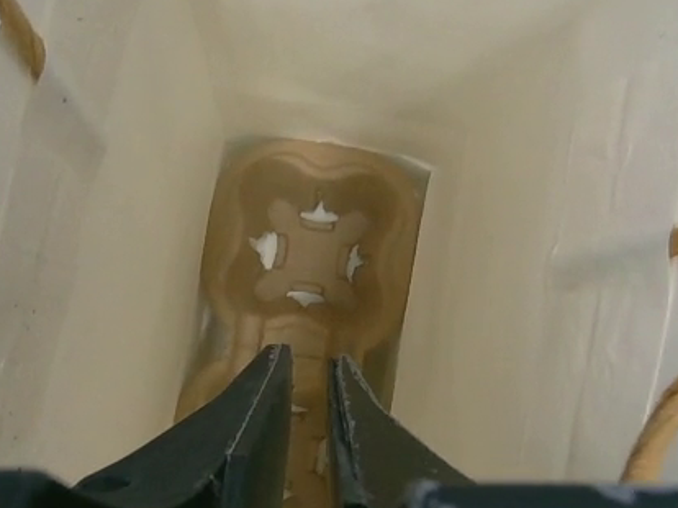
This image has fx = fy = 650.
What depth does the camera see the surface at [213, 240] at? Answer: Roughly 323mm.
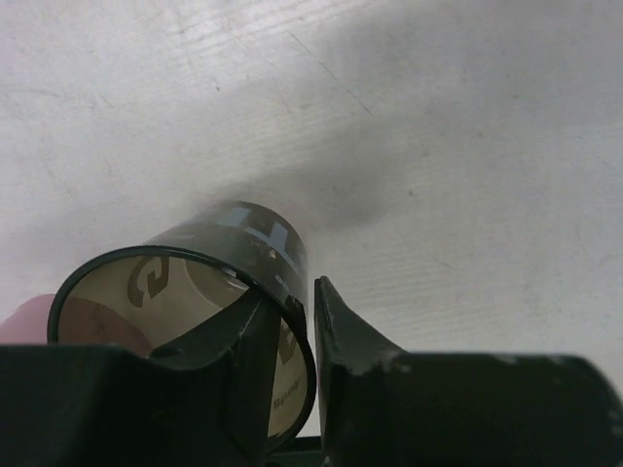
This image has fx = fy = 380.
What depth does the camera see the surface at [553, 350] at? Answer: Roughly 222mm.
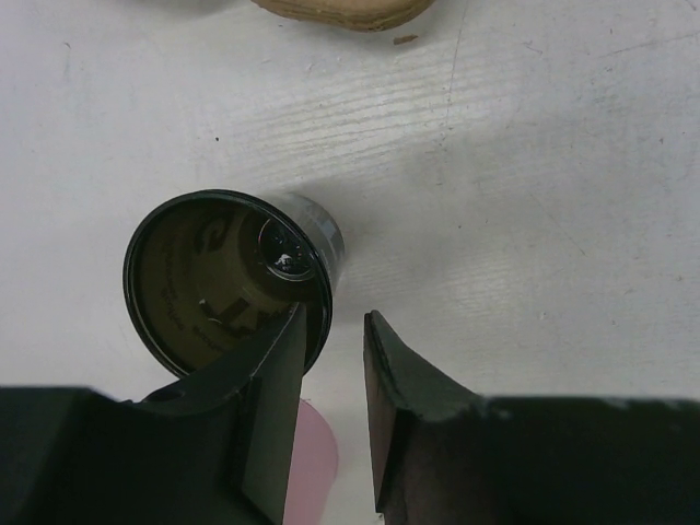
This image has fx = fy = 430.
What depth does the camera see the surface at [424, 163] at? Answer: Roughly 237mm.
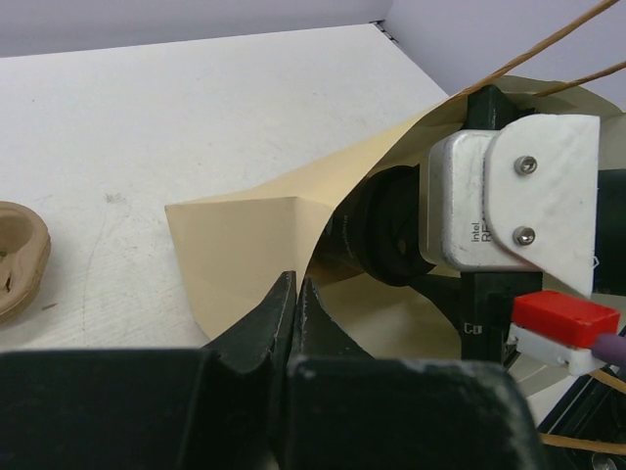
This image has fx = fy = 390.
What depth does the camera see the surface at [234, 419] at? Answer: Roughly 51mm.
